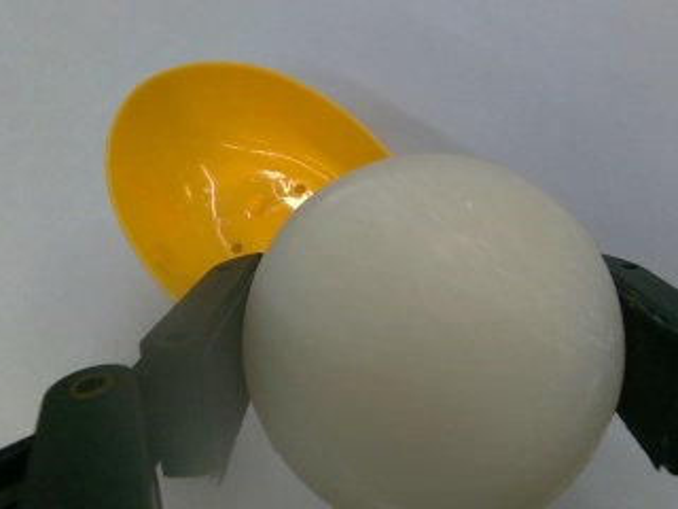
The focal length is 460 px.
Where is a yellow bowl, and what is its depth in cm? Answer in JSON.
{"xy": [229, 143], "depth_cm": 16.9}
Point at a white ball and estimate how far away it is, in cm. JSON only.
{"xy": [505, 376], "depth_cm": 7.1}
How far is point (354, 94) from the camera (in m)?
0.214
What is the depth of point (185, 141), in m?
0.165
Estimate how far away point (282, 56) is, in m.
0.224
